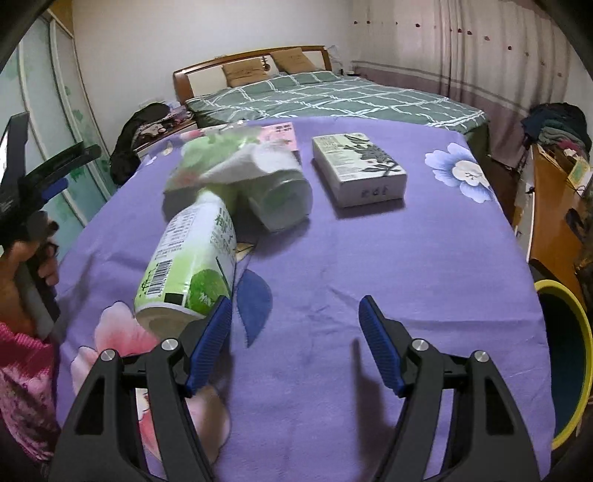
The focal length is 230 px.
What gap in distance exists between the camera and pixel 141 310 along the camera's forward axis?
97mm

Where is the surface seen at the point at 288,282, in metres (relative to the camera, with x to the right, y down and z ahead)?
(-0.004, 0.029, 0.165)

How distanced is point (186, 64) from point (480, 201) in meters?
2.50

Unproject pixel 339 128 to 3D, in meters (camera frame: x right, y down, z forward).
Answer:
(0.074, -0.185, 0.331)

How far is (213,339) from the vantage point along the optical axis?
8.7 cm

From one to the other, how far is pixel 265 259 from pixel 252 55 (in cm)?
261.5

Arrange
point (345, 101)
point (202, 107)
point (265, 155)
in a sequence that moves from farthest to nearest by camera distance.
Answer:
point (202, 107) > point (345, 101) > point (265, 155)

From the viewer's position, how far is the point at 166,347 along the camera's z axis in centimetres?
6.9

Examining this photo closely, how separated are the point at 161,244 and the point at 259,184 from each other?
0.09 m

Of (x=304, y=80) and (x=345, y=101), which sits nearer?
(x=345, y=101)

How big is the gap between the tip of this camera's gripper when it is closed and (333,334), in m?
0.03

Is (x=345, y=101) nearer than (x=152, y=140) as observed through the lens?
Yes

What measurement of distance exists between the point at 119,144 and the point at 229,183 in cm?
208.6

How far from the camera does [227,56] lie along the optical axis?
168.0cm

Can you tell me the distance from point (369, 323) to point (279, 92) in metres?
2.04

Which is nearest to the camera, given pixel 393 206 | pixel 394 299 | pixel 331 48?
pixel 394 299

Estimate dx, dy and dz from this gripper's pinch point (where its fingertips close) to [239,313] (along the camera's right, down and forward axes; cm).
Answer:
(-3.9, 1.4, 2.2)

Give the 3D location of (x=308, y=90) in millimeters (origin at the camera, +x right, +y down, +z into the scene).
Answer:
(119, -1276, 1612)

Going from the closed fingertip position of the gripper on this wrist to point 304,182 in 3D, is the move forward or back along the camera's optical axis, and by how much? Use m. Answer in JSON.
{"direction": "forward", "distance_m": 0.057}

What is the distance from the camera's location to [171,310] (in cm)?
9.7

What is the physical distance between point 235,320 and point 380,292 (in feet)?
0.34

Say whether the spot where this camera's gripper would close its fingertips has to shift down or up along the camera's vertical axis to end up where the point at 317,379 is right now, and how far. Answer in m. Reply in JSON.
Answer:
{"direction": "down", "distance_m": 0.043}

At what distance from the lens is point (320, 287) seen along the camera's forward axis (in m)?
0.16

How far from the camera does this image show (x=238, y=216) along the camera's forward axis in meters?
0.23

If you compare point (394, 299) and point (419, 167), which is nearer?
point (394, 299)

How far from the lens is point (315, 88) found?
167.0 cm

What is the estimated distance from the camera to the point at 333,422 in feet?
0.31
